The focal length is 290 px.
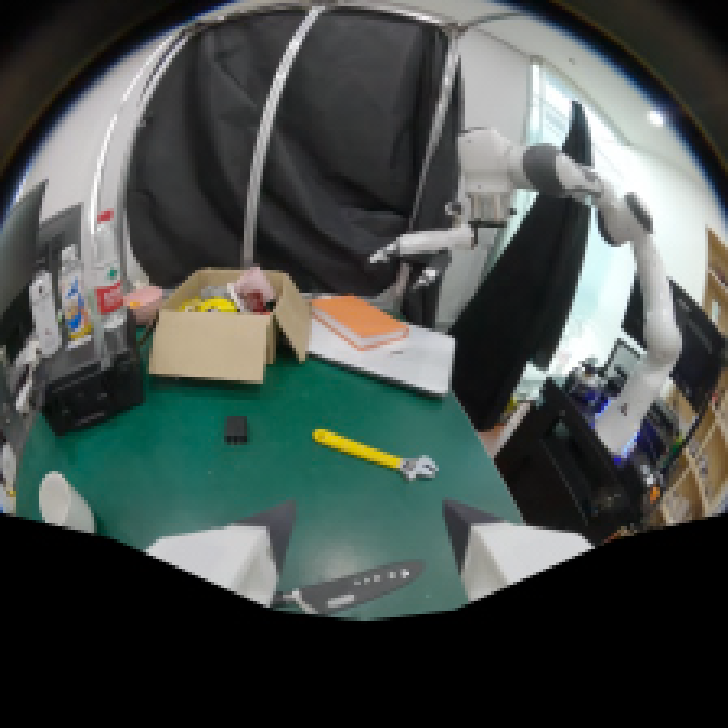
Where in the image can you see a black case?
[89, 391]

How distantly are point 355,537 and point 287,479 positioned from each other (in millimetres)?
125

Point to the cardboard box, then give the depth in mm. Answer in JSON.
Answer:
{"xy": [219, 339], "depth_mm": 456}

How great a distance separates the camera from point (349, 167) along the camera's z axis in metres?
0.703

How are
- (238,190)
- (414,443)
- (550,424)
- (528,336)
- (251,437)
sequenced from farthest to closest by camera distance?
(528,336)
(550,424)
(238,190)
(414,443)
(251,437)

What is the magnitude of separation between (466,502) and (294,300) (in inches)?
21.84

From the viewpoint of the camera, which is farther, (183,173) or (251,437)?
(183,173)

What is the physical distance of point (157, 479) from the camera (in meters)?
0.301

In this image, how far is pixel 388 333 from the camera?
26.86 inches

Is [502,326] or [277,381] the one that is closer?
[277,381]

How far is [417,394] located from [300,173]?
68.5cm

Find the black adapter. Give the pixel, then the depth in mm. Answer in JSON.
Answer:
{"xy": [238, 430], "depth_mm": 390}

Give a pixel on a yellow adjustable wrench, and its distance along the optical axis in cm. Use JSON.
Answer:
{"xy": [375, 453], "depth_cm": 42.0}

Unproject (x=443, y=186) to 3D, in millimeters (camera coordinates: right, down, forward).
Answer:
(214, -483, 632)

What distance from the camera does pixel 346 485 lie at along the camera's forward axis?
37.8 centimetres

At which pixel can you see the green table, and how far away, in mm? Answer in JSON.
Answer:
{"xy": [326, 489], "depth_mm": 367}

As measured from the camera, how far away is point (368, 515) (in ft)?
1.128

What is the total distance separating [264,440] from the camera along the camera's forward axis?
1.363 feet

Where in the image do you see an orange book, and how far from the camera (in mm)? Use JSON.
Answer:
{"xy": [359, 323], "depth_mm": 691}

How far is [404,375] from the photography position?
59.4 cm

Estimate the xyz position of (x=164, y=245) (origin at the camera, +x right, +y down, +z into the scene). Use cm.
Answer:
(-66.4, -40.1, 70.0)

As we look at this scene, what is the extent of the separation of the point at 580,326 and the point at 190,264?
7.618ft

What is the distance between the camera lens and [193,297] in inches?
23.93
